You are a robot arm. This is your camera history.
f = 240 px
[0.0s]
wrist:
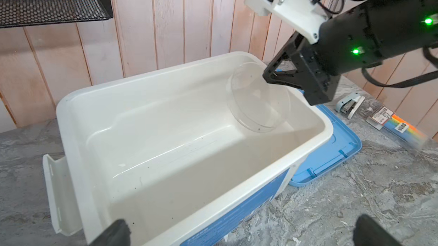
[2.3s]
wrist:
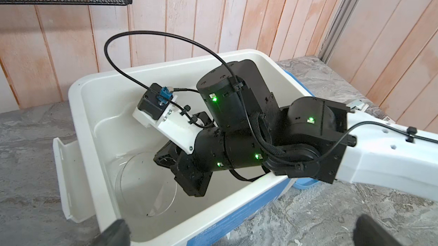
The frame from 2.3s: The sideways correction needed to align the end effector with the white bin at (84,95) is 0.20 meters to the left.
